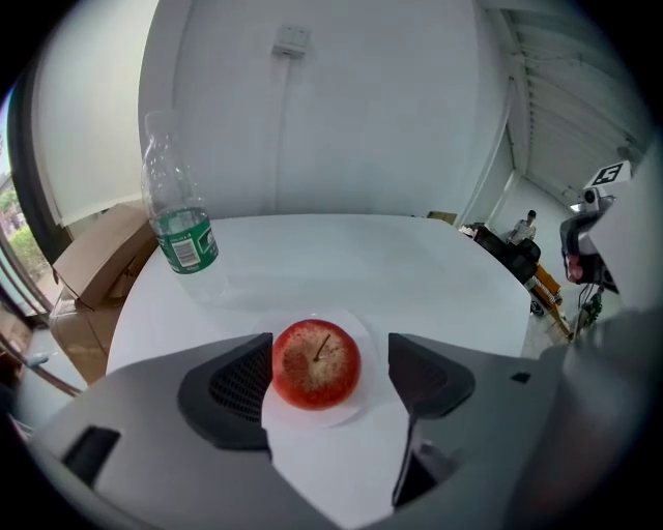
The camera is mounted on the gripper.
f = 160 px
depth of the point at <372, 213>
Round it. 70 centimetres.
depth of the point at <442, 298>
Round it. 27 centimetres.
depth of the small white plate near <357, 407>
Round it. 13 centimetres.
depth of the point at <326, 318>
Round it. 21 centimetres.
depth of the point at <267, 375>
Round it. 7 centimetres.
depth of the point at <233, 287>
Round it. 22 centimetres.
